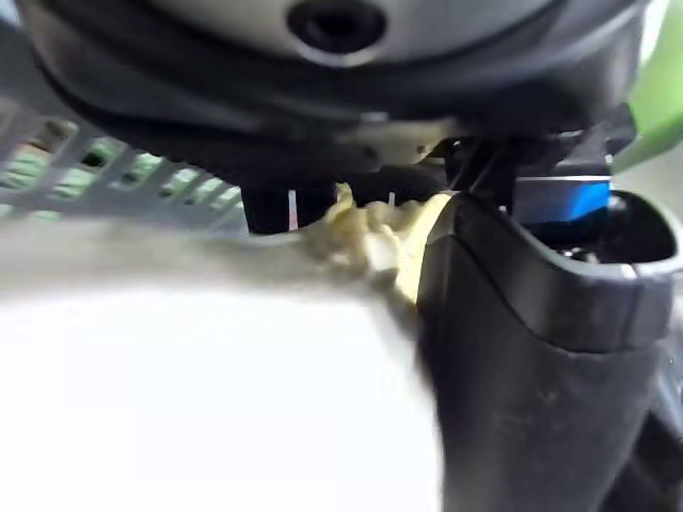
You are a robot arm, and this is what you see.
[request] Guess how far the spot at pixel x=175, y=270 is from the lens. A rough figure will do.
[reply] 82mm
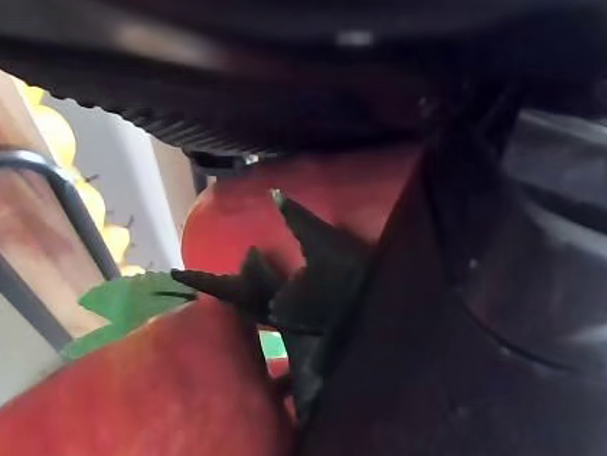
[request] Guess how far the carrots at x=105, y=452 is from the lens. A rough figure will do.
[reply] 55mm
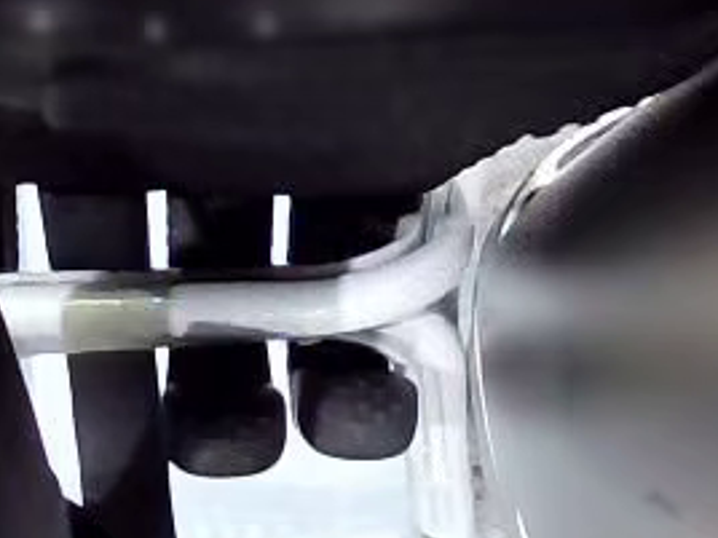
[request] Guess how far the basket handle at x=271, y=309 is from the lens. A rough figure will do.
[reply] 97mm
